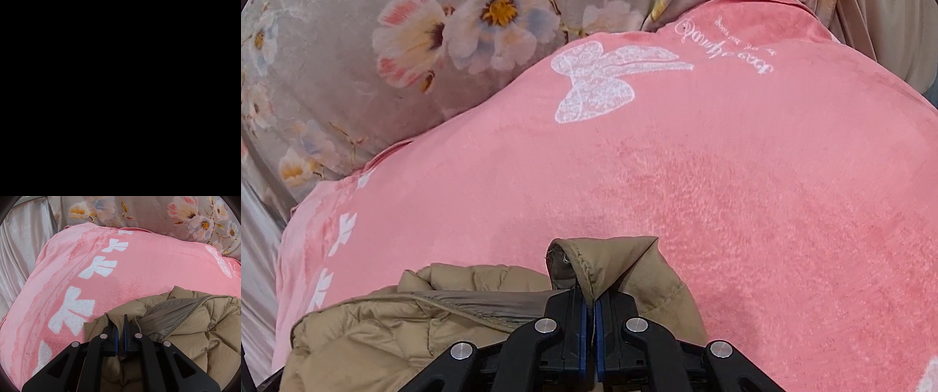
<question>Which is farther from the spot the photo was taken from, the point at x=163, y=289 or the pink blanket at x=135, y=268? Answer in a sentence.</question>
<answer>Ranking the point at x=163, y=289 and the pink blanket at x=135, y=268 by depth, the farther comes out as the pink blanket at x=135, y=268.</answer>
<question>So how far is the point at x=161, y=219 from the pink blanket at x=135, y=268, in metres? Answer in a sentence.</question>
<answer>The real-world distance between the point at x=161, y=219 and the pink blanket at x=135, y=268 is approximately 0.372 m.</answer>
<question>What is the direct line distance between the point at x=84, y=280 and the point at x=110, y=304, in metres? Answer in a sentence.</question>
<answer>The straight-line distance between the point at x=84, y=280 and the point at x=110, y=304 is 0.103 m.</answer>
<question>Looking from the camera, how much further away is the point at x=179, y=228 than the point at x=150, y=361, in metres? Answer in a sentence.</question>
<answer>The point at x=179, y=228 is farther from the camera than the point at x=150, y=361 by 0.295 m.</answer>
<question>I want the one farther from the camera, the point at x=84, y=280 or the point at x=102, y=252. Answer in a sentence.</question>
<answer>Out of the point at x=84, y=280 and the point at x=102, y=252, the one further from the camera is the point at x=102, y=252.</answer>
<question>between the point at x=161, y=219 and the point at x=110, y=304 which is further from camera
Answer in a sentence.</question>
<answer>Between the point at x=161, y=219 and the point at x=110, y=304, the object deeper in the scene is the point at x=161, y=219.</answer>
<question>How much is the distance from the point at x=150, y=361 to the point at x=163, y=289, in metres? Answer in a sentence.</question>
<answer>The point at x=163, y=289 lies at a distance from the point at x=150, y=361 of about 0.176 m.</answer>
